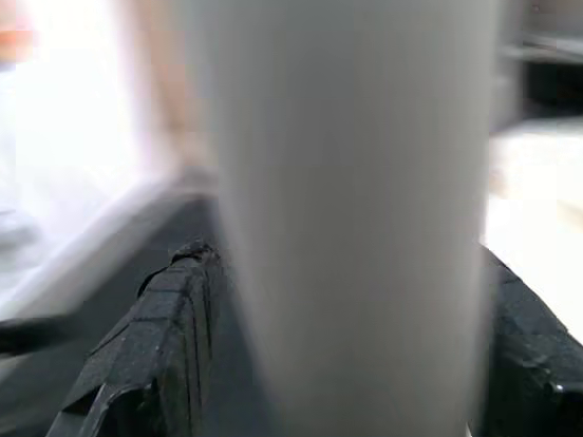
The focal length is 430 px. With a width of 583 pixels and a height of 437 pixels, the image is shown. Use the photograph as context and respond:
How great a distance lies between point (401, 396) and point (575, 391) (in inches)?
0.91

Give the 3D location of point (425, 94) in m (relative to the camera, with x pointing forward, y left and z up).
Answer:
(0.044, -0.014, 0.013)

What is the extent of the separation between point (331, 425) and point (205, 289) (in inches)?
1.33

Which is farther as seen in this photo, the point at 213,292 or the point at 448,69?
the point at 213,292

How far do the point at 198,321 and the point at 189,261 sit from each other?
14 millimetres

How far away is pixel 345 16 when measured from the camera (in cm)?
4.0

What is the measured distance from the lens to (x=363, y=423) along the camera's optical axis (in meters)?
0.064

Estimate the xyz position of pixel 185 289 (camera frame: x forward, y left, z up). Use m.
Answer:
(0.076, 0.019, -0.013)

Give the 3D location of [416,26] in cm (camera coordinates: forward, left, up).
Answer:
(4.0, -1.2, 1.8)

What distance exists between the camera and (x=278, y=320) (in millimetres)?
60

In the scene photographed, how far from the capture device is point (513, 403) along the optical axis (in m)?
0.065

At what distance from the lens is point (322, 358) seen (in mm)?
61

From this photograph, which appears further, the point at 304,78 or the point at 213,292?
the point at 213,292

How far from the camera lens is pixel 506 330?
6.4 cm

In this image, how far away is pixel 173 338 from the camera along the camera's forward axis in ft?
0.218

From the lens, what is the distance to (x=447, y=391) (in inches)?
2.43

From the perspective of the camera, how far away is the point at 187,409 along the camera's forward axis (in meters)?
0.069

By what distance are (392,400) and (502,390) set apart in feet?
0.060

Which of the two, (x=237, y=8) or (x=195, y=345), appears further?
(x=195, y=345)

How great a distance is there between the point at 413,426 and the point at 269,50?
5.5 cm
